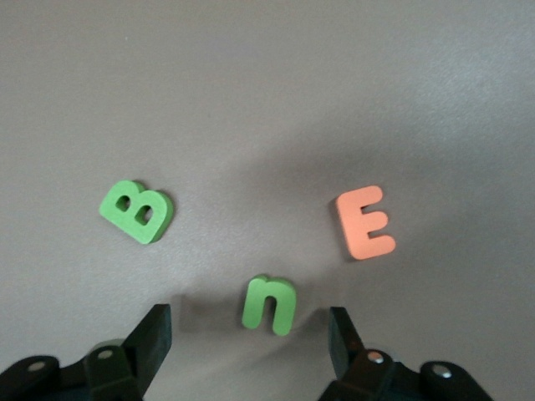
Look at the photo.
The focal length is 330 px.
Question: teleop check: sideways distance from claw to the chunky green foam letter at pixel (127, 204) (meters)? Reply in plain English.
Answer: The arm's lateral step to align the jaws with the chunky green foam letter at pixel (127, 204) is 0.061 m left.

